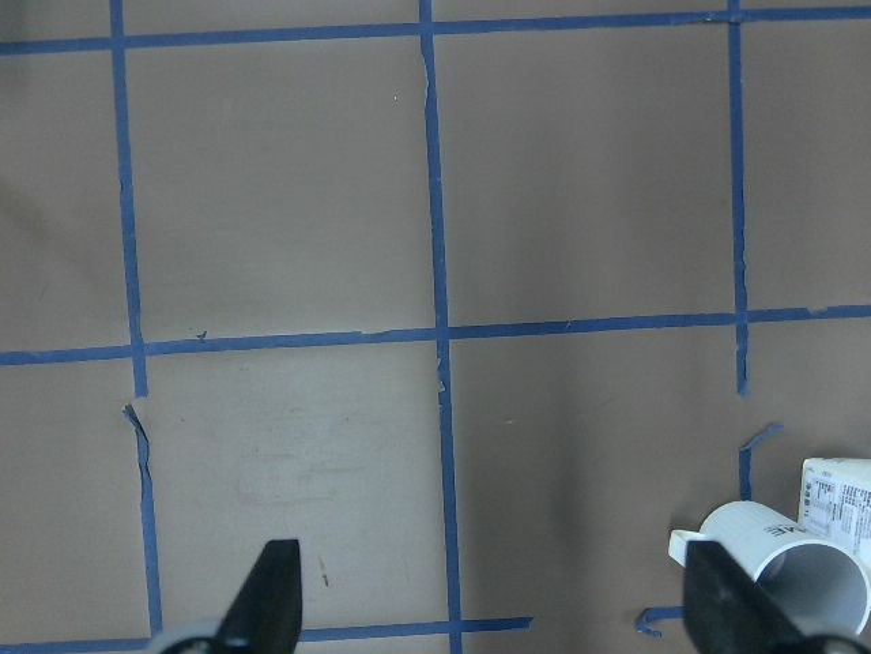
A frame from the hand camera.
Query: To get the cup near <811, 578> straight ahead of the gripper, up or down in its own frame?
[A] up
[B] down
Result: B
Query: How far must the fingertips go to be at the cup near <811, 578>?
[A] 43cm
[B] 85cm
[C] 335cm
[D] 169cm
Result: A
